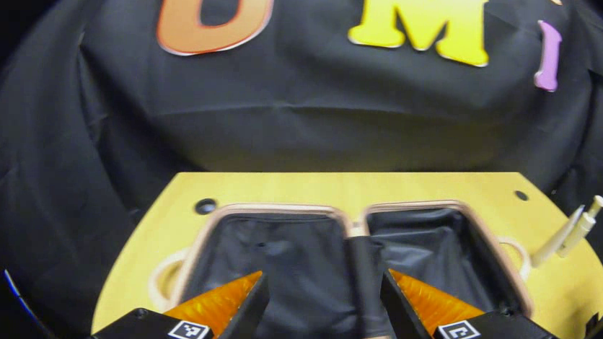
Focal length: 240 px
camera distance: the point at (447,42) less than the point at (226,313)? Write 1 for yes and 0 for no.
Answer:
0
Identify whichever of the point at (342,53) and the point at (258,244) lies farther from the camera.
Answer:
The point at (342,53)
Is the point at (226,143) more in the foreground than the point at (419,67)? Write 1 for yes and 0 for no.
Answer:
0
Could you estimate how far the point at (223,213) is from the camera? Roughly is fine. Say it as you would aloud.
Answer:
Three hundred thirty-eight millimetres
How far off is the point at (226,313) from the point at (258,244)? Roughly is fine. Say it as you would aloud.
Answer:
Two hundred twenty-two millimetres
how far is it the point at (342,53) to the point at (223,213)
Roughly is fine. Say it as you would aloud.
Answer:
Four hundred millimetres
